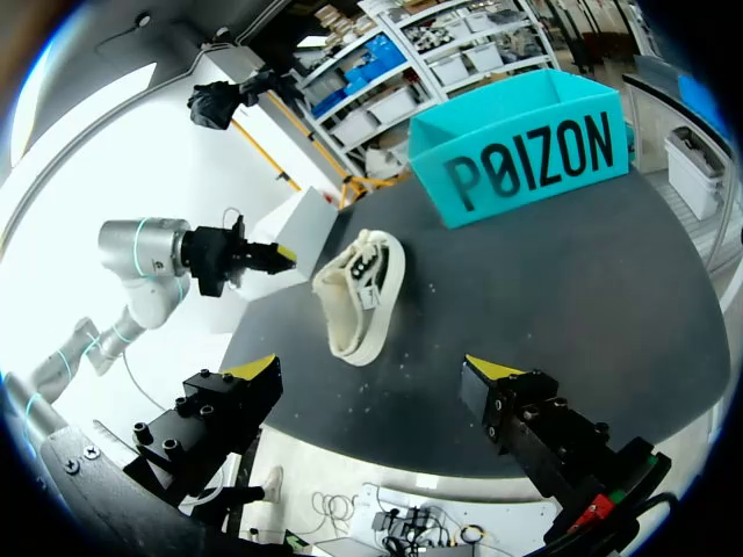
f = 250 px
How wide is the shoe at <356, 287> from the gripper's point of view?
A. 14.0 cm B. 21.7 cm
A.
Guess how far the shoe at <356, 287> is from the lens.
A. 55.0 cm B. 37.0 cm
B.
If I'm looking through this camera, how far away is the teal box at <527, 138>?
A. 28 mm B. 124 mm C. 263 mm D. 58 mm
C.
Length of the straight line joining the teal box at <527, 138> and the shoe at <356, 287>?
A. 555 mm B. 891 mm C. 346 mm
C.
